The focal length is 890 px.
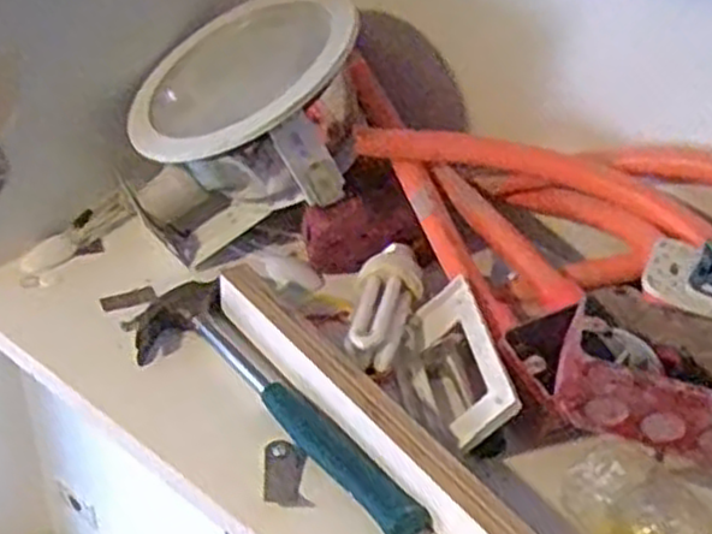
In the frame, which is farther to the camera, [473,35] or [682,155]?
[473,35]

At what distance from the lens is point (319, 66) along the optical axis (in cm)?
58.8

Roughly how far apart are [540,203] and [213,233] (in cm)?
24.7

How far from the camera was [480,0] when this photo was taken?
71.4 centimetres

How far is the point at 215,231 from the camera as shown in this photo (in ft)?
2.219

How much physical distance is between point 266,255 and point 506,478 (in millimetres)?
264

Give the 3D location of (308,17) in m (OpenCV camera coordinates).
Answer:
(-0.035, -0.180, 0.641)

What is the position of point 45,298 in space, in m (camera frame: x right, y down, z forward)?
(-0.238, 0.024, 0.662)

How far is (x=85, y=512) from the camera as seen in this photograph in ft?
5.747

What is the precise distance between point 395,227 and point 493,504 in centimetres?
25.0

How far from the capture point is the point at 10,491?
166.9 centimetres

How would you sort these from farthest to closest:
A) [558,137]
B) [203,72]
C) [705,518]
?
[558,137] > [203,72] > [705,518]

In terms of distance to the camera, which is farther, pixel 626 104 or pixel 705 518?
pixel 626 104

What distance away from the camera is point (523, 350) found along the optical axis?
534 millimetres

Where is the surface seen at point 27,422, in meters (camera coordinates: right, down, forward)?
(-0.608, 0.288, 1.591)

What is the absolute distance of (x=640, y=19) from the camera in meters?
0.691

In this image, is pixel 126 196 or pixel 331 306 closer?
pixel 331 306

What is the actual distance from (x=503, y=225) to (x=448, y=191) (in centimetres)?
5.5

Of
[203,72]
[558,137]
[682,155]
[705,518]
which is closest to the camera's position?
[705,518]

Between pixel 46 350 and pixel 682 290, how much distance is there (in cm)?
46.6

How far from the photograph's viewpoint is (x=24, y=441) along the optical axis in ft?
5.269

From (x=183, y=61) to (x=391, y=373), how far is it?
0.974 ft

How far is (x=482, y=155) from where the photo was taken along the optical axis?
65.7 centimetres
